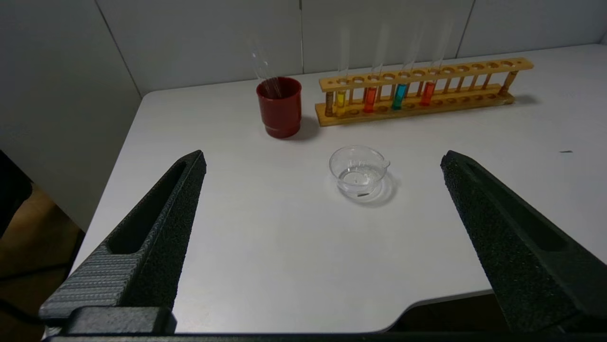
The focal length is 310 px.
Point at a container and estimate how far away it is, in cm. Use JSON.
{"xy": [359, 172], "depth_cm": 50.6}
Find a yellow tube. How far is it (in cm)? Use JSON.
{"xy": [340, 99], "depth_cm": 58.4}
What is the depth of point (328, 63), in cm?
75.0
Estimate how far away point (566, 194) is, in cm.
45.4
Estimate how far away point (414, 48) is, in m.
0.73
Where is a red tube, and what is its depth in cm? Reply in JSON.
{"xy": [369, 99], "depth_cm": 58.8}
